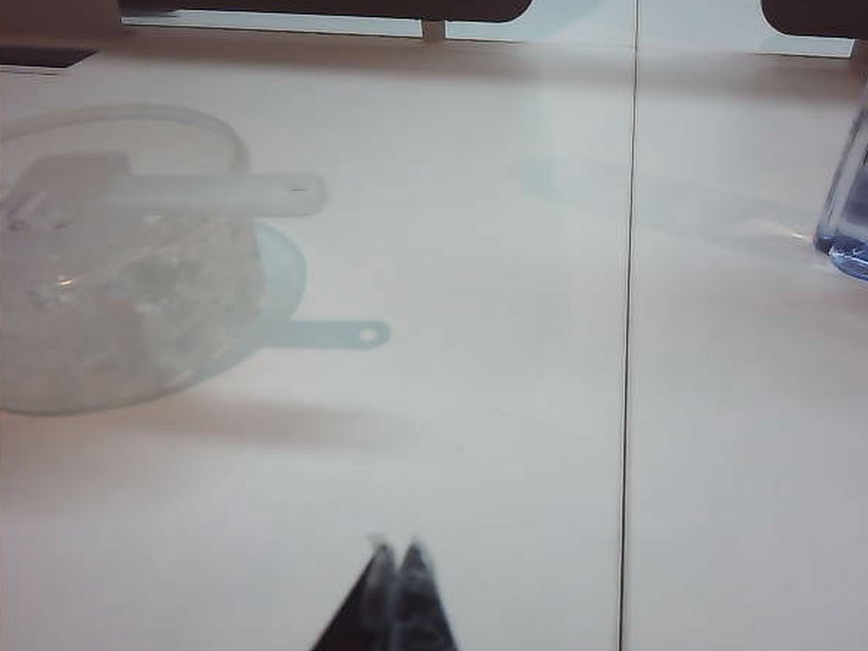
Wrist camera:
(1) Should a hand pushing the ice shovel seen at (167, 196) toward the gripper rest on its right side, camera's view?
Solution: no
(2) Suppose the lens faces north horizontally: is the ice cubes seen at (123, 282) more to the west or east of the image centre?
Solution: west
